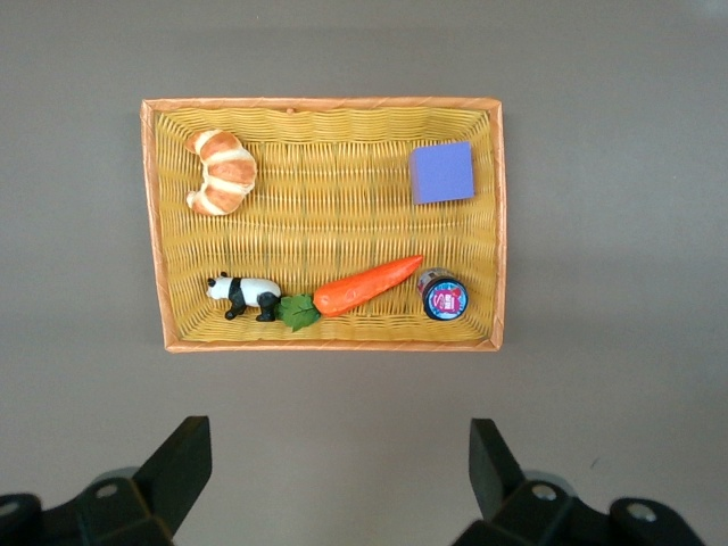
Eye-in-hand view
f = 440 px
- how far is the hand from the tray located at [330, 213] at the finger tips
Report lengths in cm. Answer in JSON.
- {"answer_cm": 41.1}
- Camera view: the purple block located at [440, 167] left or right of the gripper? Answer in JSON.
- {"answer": "right"}
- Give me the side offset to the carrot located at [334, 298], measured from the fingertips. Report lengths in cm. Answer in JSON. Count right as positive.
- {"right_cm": -2.9}
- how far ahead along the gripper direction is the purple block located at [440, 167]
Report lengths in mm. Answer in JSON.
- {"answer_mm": 329}
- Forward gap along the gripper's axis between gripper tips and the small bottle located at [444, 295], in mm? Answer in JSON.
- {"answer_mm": 314}
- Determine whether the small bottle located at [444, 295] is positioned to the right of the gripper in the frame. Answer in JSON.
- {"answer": true}
